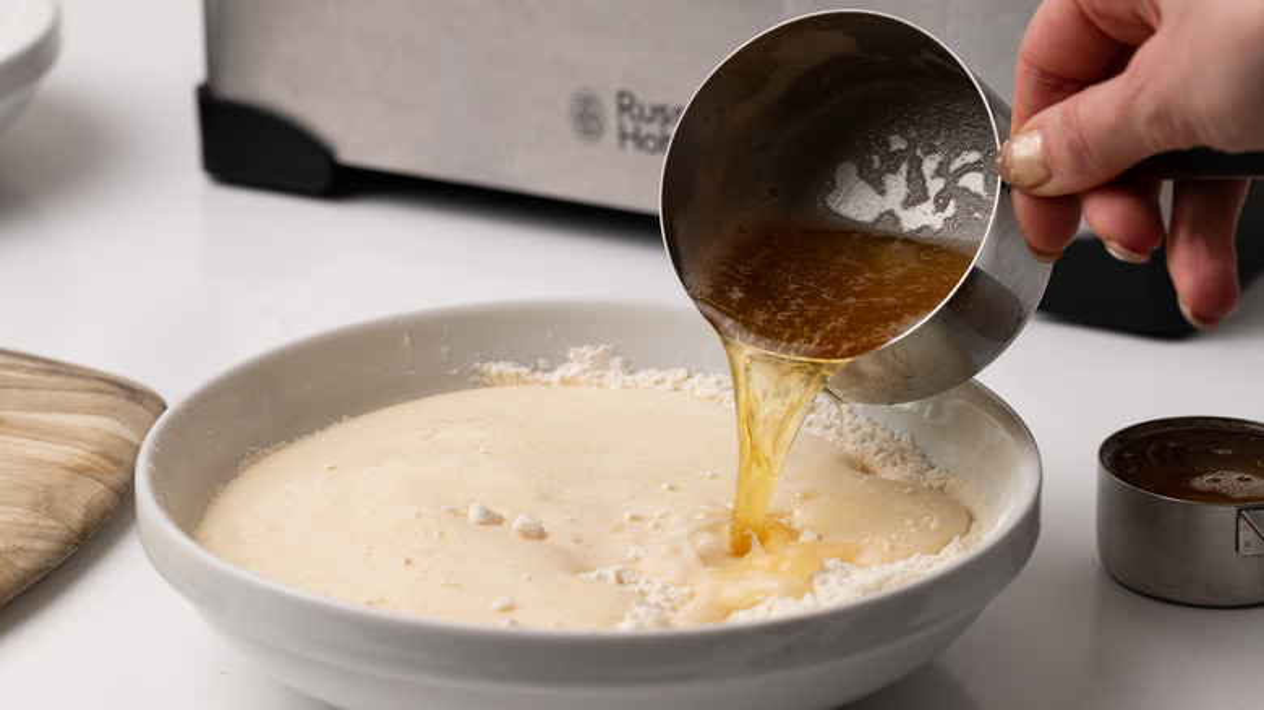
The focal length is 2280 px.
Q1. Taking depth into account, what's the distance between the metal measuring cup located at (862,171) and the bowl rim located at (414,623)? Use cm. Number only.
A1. 19.8

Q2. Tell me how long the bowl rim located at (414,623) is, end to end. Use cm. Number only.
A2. 19.7

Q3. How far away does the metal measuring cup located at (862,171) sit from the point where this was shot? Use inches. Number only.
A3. 23.5

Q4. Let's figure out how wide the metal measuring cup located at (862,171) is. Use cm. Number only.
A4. 9.1

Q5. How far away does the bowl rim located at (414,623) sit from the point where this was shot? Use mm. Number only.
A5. 466

